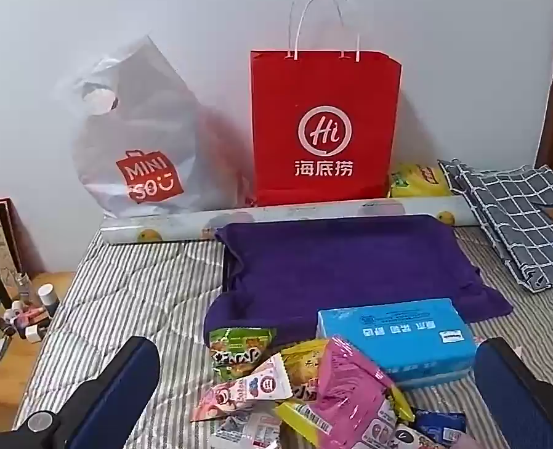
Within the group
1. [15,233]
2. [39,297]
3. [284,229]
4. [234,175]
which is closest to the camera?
[284,229]

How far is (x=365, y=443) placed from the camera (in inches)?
9.81

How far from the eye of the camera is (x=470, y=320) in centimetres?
42.8

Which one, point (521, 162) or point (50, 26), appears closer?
point (50, 26)

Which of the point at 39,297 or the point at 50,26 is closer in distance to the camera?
the point at 50,26

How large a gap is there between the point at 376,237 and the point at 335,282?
0.12 metres

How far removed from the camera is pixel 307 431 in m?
0.27

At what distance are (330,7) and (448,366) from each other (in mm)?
592

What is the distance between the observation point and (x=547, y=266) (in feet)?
1.55

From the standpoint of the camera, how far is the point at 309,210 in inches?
23.42

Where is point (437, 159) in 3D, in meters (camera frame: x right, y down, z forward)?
(0.342, -0.141, 0.752)

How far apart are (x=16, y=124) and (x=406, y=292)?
80.1cm

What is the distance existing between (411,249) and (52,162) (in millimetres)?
717

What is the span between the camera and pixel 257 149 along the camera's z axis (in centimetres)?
59.8

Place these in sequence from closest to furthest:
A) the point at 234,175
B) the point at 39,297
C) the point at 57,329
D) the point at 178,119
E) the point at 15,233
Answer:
the point at 57,329 < the point at 178,119 < the point at 234,175 < the point at 39,297 < the point at 15,233

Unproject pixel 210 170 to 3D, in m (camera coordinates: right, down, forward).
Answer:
(-0.105, -0.085, 0.586)

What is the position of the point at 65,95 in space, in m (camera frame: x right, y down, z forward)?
(-0.316, -0.188, 0.475)

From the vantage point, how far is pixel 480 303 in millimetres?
417

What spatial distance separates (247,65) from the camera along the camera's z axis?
2.082 ft

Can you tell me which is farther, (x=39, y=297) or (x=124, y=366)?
(x=39, y=297)

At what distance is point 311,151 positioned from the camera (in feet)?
1.97

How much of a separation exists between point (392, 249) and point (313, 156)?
194 mm

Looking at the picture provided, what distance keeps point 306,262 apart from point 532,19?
705 millimetres
